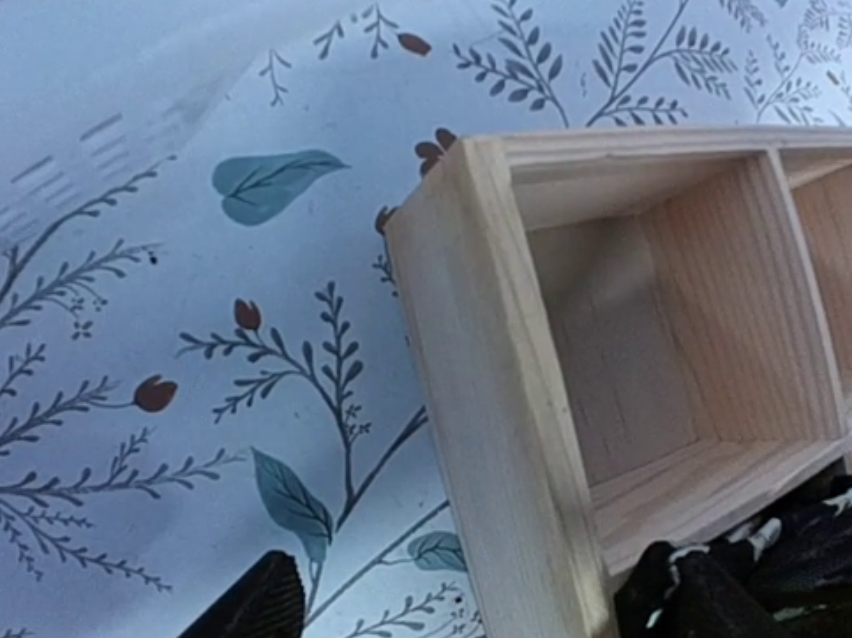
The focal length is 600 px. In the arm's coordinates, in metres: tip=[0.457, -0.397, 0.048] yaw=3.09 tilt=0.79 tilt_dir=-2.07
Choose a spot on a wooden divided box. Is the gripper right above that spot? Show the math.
Wooden divided box: pixel (667, 319)
Going straight down, the gripper lands at: (412, 542)
Offset right in the picture ≈ 0.075 m
Offset up in the picture ≈ 0.059 m
Picture right, in the arm's axes = (cos(yaw), sin(yaw)) = (cos(3.09), sin(3.09)) = (-0.999, 0.052)
Picture up, in the arm's axes = (-sin(yaw), cos(yaw)) = (-0.052, -0.999)
Move = offset right · picture right + offset up · picture up = 0.075 · (-0.999, 0.052) + 0.059 · (-0.052, -0.999) = (-0.078, -0.055) m
Target = tip + move = (0.457, -0.397) + (-0.078, -0.055) = (0.379, -0.452) m
Distance to move = √((-0.078)² + (-0.055)²) = 0.095 m
Lined up (within 0.02 m)? 0.095 ≥ 0.02, so no
